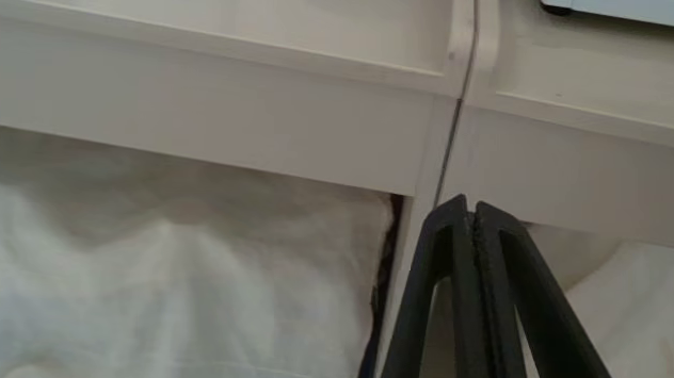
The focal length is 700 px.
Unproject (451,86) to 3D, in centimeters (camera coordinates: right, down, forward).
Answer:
(7.6, -6.6, 45.5)

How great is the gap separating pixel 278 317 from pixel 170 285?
0.382 feet

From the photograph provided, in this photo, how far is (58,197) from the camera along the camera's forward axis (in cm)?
76.1

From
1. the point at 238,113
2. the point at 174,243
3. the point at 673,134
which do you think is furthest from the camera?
the point at 174,243

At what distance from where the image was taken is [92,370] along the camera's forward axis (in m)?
0.772

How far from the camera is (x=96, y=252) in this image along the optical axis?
2.428 ft

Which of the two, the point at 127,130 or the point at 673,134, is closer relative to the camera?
the point at 673,134

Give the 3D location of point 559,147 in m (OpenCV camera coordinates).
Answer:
(0.153, -0.029, 0.470)

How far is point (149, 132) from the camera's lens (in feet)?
1.713

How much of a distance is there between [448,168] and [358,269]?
0.290 metres

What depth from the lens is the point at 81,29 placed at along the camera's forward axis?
1.562 feet

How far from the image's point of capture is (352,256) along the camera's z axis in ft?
2.520

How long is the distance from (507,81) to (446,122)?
4.9 cm

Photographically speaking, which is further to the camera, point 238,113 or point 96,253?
point 96,253

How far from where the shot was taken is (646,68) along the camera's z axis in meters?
0.506

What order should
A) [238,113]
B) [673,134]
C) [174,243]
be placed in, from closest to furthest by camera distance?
[673,134]
[238,113]
[174,243]

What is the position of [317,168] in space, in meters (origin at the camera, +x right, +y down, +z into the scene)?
(-0.013, -0.014, 0.519)

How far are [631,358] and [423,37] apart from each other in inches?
17.03

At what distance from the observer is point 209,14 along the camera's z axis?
0.486m

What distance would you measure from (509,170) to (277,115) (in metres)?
0.167

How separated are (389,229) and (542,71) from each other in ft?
1.088

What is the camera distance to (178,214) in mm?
740

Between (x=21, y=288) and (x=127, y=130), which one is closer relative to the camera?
(x=127, y=130)
